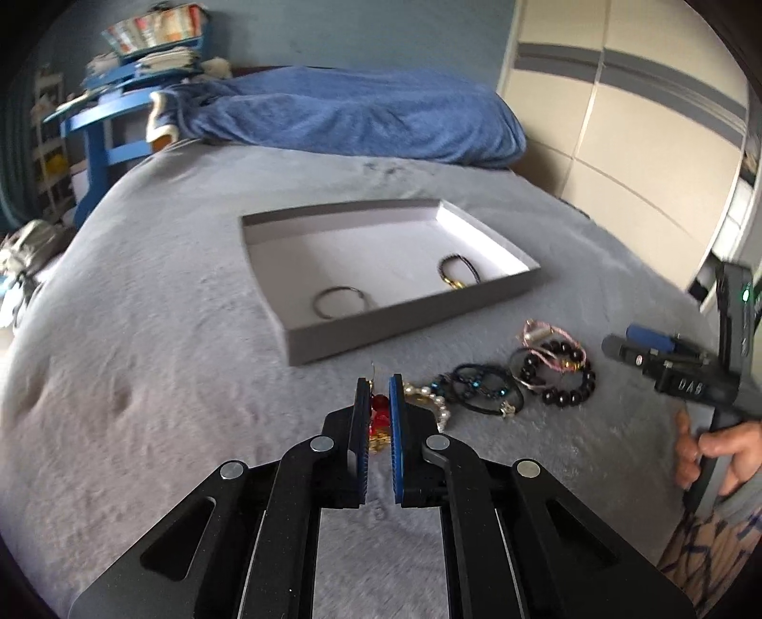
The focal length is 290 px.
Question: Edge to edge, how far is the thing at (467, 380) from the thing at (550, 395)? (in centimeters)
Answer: around 1 centimeter

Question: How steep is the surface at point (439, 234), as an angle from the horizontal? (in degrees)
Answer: around 1°

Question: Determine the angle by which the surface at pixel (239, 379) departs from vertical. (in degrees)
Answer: around 90°

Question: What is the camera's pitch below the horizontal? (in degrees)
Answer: around 40°

